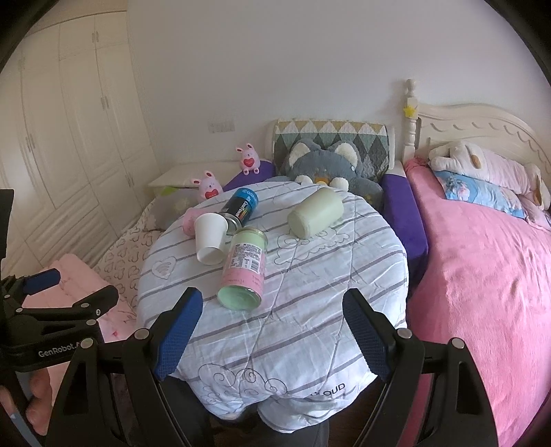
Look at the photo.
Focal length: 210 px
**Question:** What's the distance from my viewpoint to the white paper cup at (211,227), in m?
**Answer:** Somewhere near 0.390 metres.

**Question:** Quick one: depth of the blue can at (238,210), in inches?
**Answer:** About 17.2 inches.

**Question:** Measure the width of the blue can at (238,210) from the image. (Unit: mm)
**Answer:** I'd say 61 millimetres.

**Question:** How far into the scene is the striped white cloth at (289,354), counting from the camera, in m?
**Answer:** 0.241 metres from the camera.

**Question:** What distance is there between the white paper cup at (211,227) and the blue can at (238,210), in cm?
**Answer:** My estimate is 7.4 centimetres.

